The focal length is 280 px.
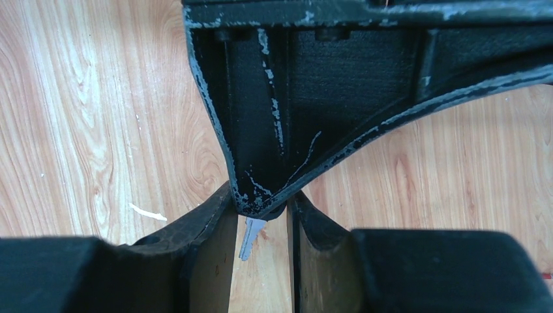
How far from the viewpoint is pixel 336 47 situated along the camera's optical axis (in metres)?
0.070

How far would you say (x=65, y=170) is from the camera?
226 millimetres

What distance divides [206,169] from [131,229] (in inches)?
3.22

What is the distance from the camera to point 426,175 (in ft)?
0.971

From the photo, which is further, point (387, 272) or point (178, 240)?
point (178, 240)

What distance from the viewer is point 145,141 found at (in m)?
0.237

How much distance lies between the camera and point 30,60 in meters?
0.216

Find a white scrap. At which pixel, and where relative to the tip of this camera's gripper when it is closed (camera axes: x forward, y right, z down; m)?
(147, 214), offset (0.092, -0.104, 0.033)

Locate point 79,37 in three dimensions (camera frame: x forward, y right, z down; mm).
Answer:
(221, -155, -94)

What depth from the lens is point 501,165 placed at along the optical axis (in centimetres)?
31.6

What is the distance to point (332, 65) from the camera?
7.3cm

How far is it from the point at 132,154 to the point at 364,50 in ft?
0.724

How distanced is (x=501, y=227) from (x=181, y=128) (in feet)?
1.215

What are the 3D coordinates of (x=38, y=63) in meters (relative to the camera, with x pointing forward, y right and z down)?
(0.217, -0.184, -0.072)

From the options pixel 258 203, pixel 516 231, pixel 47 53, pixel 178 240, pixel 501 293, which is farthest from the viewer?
pixel 516 231

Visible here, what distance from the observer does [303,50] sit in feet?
0.241

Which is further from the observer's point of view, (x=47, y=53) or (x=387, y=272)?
(x=47, y=53)

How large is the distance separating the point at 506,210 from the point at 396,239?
38.8 centimetres
